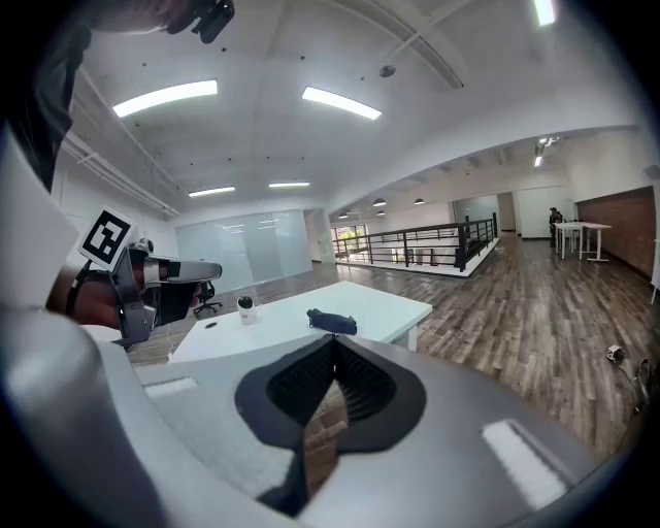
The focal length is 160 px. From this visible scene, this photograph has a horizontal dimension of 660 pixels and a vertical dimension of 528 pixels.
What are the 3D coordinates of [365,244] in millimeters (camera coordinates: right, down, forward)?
(1030, -561, 5150)

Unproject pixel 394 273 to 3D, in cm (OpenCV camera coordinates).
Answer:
(130.1, 26.5, 328.1)

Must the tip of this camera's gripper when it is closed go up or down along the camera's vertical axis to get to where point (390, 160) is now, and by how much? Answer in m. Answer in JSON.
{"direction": "up", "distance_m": 2.231}

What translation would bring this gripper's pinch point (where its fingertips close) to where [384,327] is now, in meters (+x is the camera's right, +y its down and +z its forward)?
(0.146, 0.133, 0.304)

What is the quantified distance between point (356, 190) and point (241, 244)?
363.9 centimetres

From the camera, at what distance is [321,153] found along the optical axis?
377.9 centimetres

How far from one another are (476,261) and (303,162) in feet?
16.645

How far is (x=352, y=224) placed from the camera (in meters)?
5.372

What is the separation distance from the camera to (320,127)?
2.767 m

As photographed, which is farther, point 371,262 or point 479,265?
point 371,262

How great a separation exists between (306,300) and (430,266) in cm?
324.4

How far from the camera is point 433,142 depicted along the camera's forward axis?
2.047 m

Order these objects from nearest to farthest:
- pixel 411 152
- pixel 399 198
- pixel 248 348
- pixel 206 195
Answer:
pixel 248 348 → pixel 411 152 → pixel 206 195 → pixel 399 198

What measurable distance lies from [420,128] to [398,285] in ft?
9.459

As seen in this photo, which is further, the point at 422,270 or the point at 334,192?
the point at 334,192

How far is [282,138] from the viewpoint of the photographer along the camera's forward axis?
2882mm

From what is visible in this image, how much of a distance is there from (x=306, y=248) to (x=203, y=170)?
3.806 meters

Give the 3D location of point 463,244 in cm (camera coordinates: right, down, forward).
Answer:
(224.4, -29.3, 226.9)

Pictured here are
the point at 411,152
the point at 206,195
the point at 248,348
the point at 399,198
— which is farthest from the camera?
the point at 399,198

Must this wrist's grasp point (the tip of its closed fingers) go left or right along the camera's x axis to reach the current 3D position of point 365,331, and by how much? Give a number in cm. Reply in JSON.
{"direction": "right", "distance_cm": 9.3}

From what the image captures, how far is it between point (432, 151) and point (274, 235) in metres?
4.548

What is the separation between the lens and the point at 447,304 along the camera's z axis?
158.2 cm

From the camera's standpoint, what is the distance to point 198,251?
3579mm

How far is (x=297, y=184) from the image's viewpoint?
12.666 feet

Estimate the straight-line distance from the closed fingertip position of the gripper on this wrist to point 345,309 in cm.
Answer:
48.3

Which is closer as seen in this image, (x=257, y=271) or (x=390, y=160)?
(x=390, y=160)

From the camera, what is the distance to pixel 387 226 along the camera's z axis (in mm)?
5300
